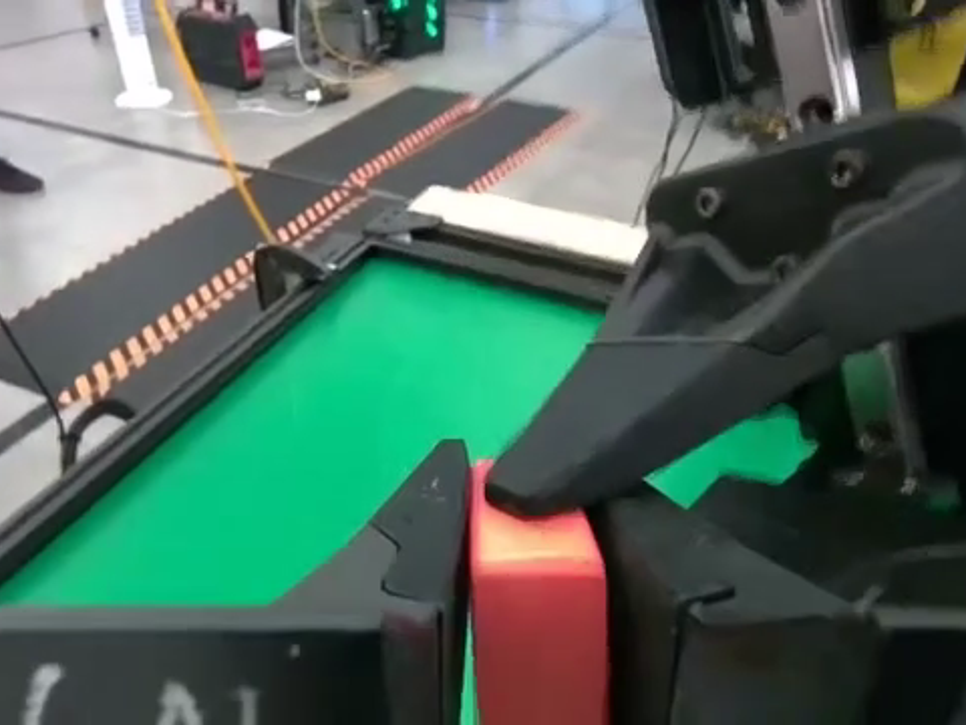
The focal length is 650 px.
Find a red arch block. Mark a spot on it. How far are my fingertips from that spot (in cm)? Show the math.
Where the fingertips would meet: at (510, 483), depth ~ 11.0 cm
Red arch block: at (540, 647), depth ~ 7.3 cm
Forward = object depth - fingertip depth = 7.3 - 11.0 = -3.7 cm
Right of the fingertips ~ 0.0 cm
Down from the fingertips ~ 1.2 cm
Distance = sqrt(forward**2 + right**2 + down**2) = sqrt((-3.7)**2 + 0.0**2 + 1.2**2) = 3.9 cm
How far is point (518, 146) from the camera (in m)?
3.359
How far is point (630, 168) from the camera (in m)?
3.127
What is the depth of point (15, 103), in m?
3.694
